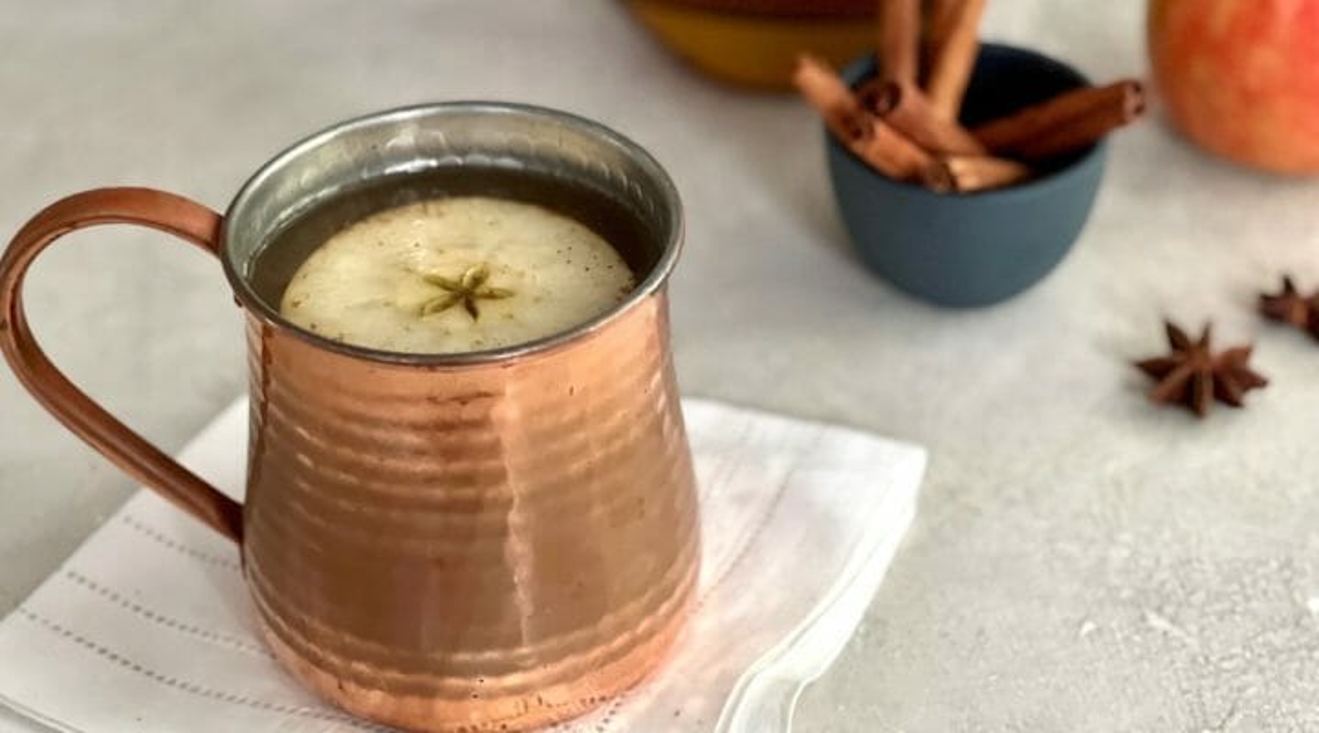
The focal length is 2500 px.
How wide do my fingers need to spread to hold the blue ceramic bowl seen at <975, 220>, in m? Digits only. 0.07
Estimate the distance from the camera to the star anise seen at <1200, 372>. (Unit: m) Digits only. 0.58
Quick one: the star anise seen at <1200, 372> or the silver mug rim seen at <458, 109>, which is bigger? silver mug rim
What distance separates the blue ceramic bowl seen at <975, 220> from the camera, in m? Digits only. 0.59
Is the cinnamon stick seen at <1065, 121> farther from the camera than the silver mug rim seen at <458, 109>, or is it the other way around? cinnamon stick
Any idea how far the star anise seen at <1200, 372> is from the cinnamon stick seen at <1065, 121>, in m? Digits only. 0.07
